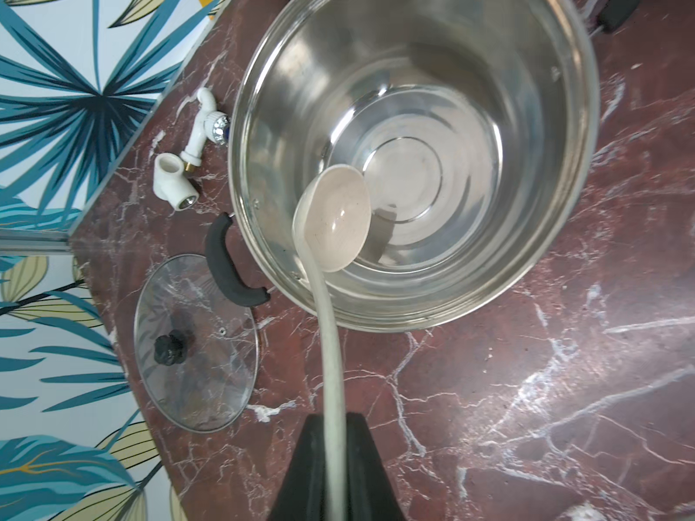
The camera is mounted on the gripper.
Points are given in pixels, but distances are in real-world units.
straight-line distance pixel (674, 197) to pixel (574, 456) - 0.224 meters
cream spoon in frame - Y
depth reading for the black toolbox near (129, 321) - No black toolbox in view
